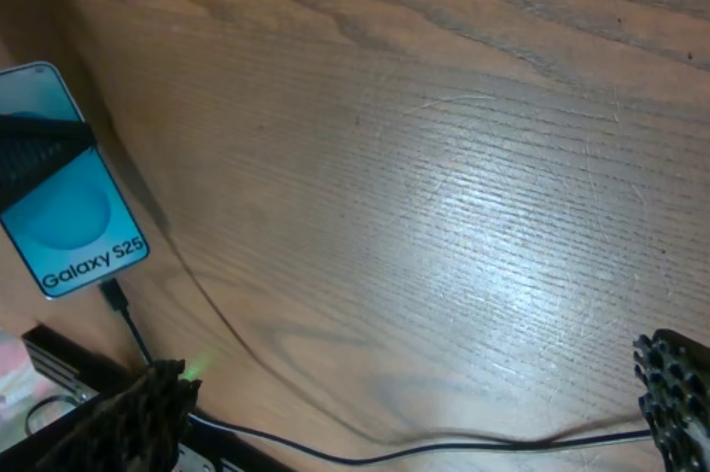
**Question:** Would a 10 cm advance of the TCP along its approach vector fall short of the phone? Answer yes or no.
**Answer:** yes

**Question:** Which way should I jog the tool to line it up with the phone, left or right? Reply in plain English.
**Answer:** Left, no doubt.

